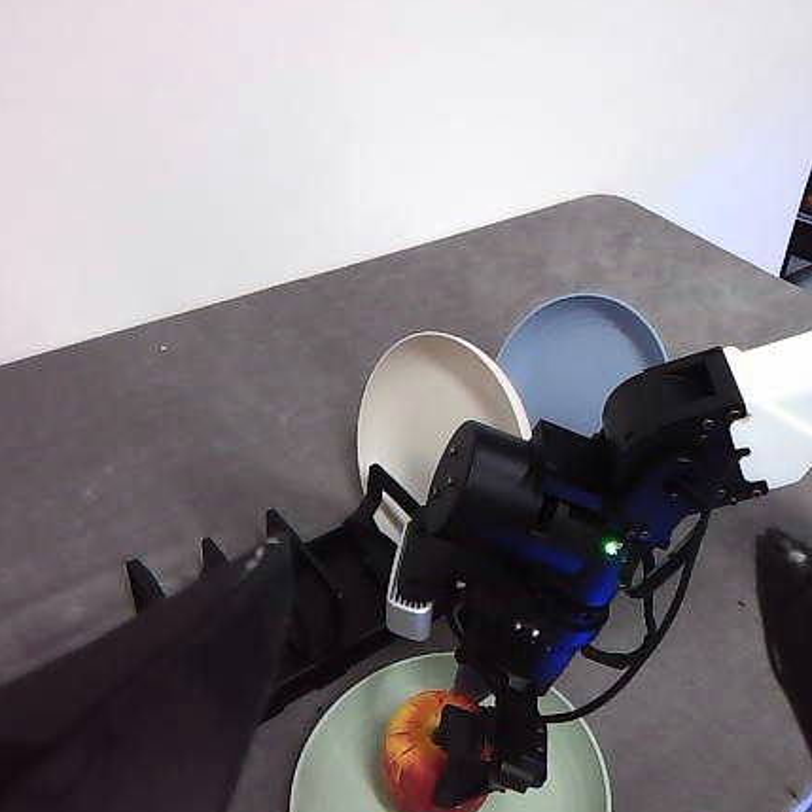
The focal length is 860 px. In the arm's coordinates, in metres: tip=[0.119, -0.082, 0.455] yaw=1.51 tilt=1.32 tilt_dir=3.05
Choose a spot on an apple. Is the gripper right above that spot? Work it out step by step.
Apple: at (421, 761)
Spot straight below the gripper: below the picture
Offset right in the picture ≈ -0.022 m
Offset up in the picture ≈ 0.198 m
Picture right, in the arm's axes = (cos(yaw), sin(yaw)) = (cos(1.51), sin(1.51)) = (0.061, 0.998)
Picture up, in the arm's axes = (-sin(yaw), cos(yaw)) = (-0.998, 0.061)
Move = offset right × picture right + offset up × picture up = -0.022 × (0.061, 0.998) + 0.198 × (-0.998, 0.061) = (-0.199, -0.010) m
Target = tip + move = (0.119, -0.082) + (-0.199, -0.010) = (-0.080, -0.092) m
Length of the move = √((-0.199)² + (-0.010)²) = 0.199 m
Lined up (within 0.02 m)? 0.199 ≥ 0.02, so no
